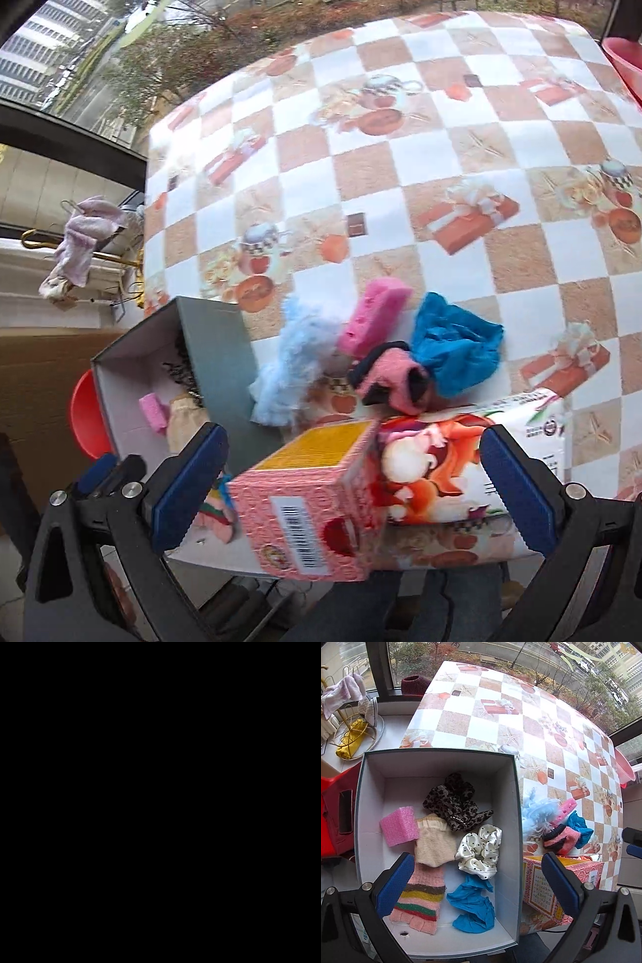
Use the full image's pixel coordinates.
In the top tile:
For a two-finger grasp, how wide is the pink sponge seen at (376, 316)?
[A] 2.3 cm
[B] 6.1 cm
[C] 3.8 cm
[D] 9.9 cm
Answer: C
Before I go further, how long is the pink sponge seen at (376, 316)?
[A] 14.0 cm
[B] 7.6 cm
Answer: B
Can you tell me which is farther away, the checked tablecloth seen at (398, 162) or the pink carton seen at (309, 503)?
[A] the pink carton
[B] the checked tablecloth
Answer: B
